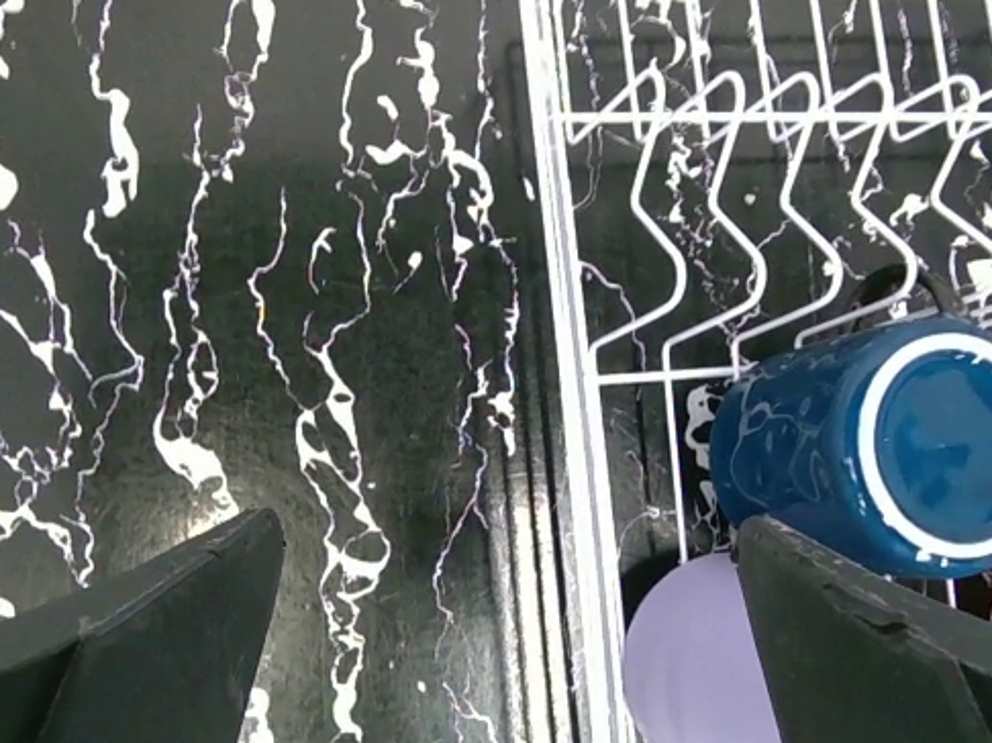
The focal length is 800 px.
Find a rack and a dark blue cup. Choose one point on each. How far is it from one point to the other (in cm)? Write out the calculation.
Rack: at (744, 115), depth ≈ 36.4 cm
Dark blue cup: at (897, 441), depth ≈ 24.2 cm
Gap in the image plane ≈ 14.9 cm
Depth gap = 36.4 − 24.2 = 12.2 cm
Distance = √(gap in the image plane² + depth gap²) = √(14.9² + 12.2²) = 19.3 cm
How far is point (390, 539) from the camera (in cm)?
32.3
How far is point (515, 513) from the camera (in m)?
0.33
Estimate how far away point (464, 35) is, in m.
0.35
